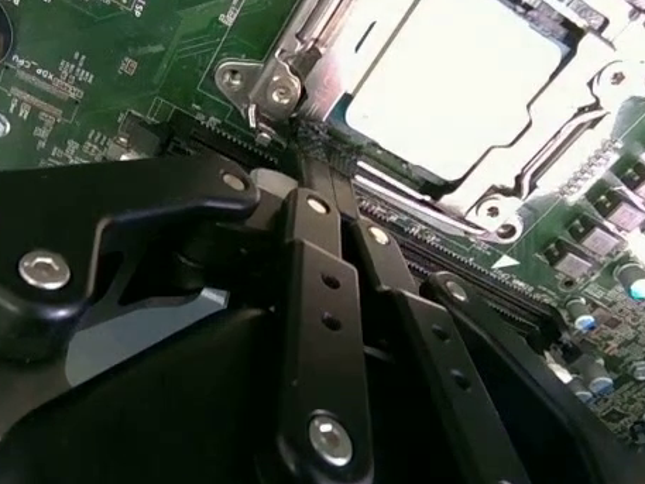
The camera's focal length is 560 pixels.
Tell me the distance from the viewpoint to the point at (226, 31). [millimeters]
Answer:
About 137 mm.
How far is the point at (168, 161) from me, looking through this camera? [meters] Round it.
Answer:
Depth: 0.10 m.
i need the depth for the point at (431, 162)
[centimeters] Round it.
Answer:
Close to 15 cm.
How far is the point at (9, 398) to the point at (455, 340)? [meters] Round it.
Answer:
My estimate is 0.07 m.
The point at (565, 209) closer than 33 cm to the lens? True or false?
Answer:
true
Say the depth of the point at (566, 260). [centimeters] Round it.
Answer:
Depth: 17 cm.
